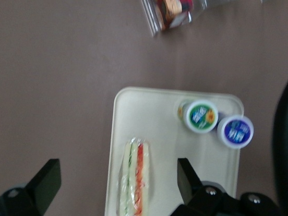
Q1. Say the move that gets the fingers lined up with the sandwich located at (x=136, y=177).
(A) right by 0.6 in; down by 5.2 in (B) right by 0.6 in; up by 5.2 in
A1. (A)

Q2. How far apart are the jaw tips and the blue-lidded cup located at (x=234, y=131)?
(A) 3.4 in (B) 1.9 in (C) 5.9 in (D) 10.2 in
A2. (D)

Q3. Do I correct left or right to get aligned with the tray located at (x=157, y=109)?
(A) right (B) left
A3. (A)

